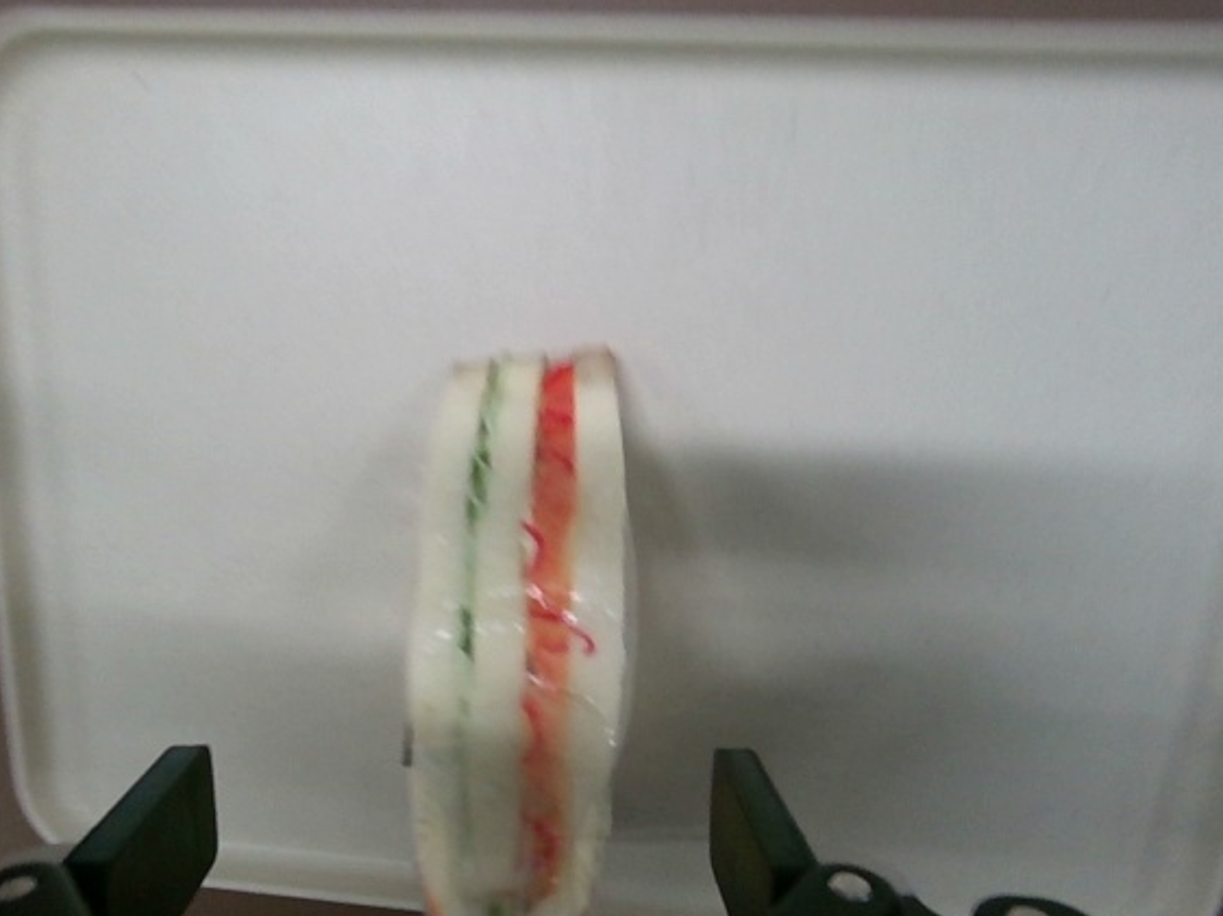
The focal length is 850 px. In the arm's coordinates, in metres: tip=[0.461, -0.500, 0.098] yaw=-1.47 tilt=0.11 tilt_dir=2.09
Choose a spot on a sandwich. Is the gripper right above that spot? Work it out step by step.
Sandwich: at (523, 675)
Going straight down, the gripper lands at: (481, 724)
Error right in the image ≈ 0.008 m
Error up in the image ≈ 0.010 m
Image right, in the arm's axes = (cos(yaw), sin(yaw)) = (cos(-1.47), sin(-1.47)) = (0.101, -0.995)
Image up, in the arm's axes = (-sin(yaw), cos(yaw)) = (0.995, 0.101)
Move = error right × image right + error up × image up = 0.008 × (0.101, -0.995) + 0.010 × (0.995, 0.101) = (0.011, -0.007) m
Goal = tip + move = (0.461, -0.500) + (0.011, -0.007) = (0.472, -0.507) m
Length of the move = √(0.011² + (-0.007)²) = 0.013 m
Lined up (within 0.02 m)? 0.013 < 0.02, so yes
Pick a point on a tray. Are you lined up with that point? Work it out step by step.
Tray: at (962, 283)
Going straight down, the gripper lands at: (481, 724)
Error right in the image ≈ 0.119 m
Error up in the image ≈ 0.091 m
Image right, in the arm's axes = (cos(yaw), sin(yaw)) = (cos(-1.47), sin(-1.47)) = (0.101, -0.995)
Image up, in the arm's axes = (-sin(yaw), cos(yaw)) = (0.995, 0.101)
Move = error right × image right + error up × image up = 0.119 × (0.101, -0.995) + 0.091 × (0.995, 0.101) = (0.103, -0.109) m
Goal = tip + move = (0.461, -0.500) + (0.103, -0.109) = (0.564, -0.609) m
Length of the move = √(0.103² + (-0.109)²) = 0.150 m
Lined up (within 0.02 m)? 0.150 ≥ 0.02, so no
